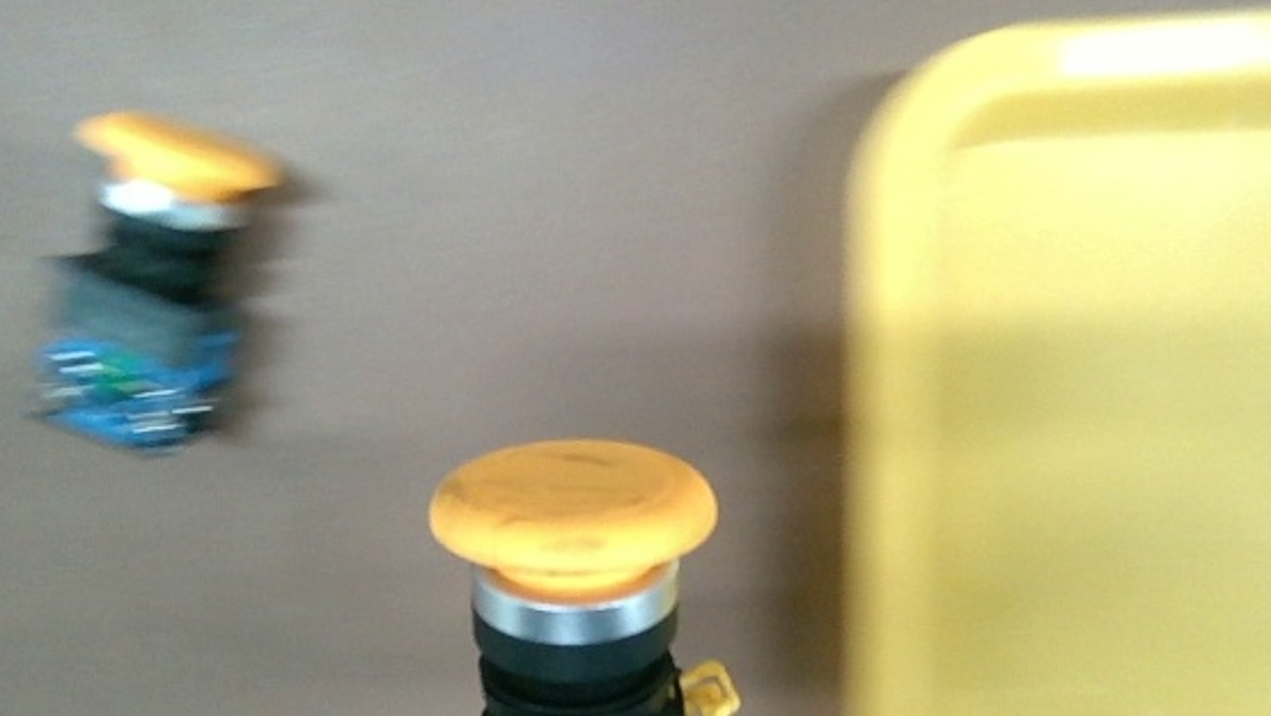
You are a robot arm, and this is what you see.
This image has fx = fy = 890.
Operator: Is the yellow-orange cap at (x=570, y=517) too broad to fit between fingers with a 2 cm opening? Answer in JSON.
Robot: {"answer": true}
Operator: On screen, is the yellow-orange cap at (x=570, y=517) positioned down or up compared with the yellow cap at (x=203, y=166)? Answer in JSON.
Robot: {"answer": "down"}
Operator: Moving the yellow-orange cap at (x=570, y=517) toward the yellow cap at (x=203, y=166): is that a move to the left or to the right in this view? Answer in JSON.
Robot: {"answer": "left"}
